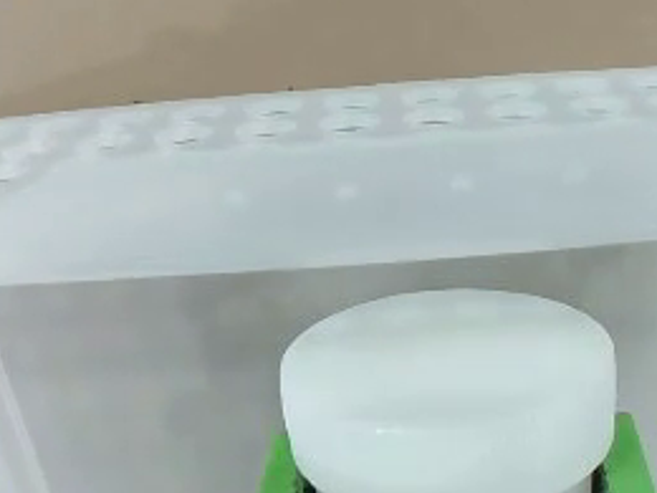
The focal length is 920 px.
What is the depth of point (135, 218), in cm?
8.2
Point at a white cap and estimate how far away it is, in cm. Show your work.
Location: (458, 403)
Opposite edges: (284, 405), (615, 405)
Span in pixels = 615 - 284 = 331 px
True span ~ 4.8 cm
Distance from the camera = focal length * true span / span in pixels = 920 * 4.8 / 331 = 13.3 cm
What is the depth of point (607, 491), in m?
0.127
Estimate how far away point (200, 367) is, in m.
0.175
